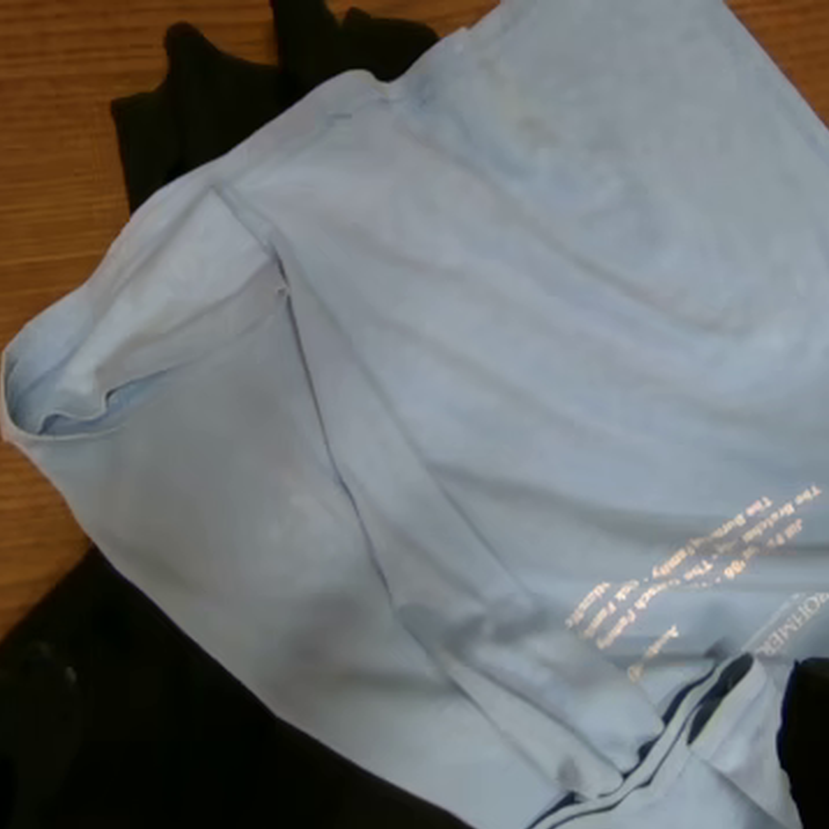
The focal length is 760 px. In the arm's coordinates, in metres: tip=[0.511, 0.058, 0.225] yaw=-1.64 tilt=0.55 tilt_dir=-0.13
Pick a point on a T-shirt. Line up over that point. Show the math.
T-shirt: pixel (515, 401)
Going straight down, the gripper lands at: (402, 546)
Gap right in the image ≈ 0.048 m
Gap up in the image ≈ 0.062 m
Image right, in the arm's axes = (cos(yaw), sin(yaw)) = (cos(-1.64), sin(-1.64)) = (-0.069, -0.998)
Image up, in the arm's axes = (-sin(yaw), cos(yaw)) = (0.998, -0.069)
Move = gap right × image right + gap up × image up = 0.048 × (-0.069, -0.998) + 0.062 × (0.998, -0.069) = (0.059, -0.052) m
Target = tip + move = (0.511, 0.058) + (0.059, -0.052) = (0.570, 0.006) m
Distance to move = √(0.059² + (-0.052)²) = 0.079 m
Lined up already (within 0.02 m)? 0.079 ≥ 0.02, so no
